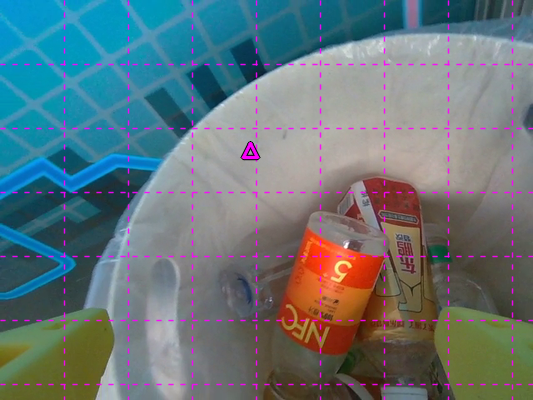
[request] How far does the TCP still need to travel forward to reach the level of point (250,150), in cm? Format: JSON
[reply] {"result_cm": 17.7}
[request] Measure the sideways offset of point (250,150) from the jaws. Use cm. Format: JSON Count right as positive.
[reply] {"right_cm": -1.6}
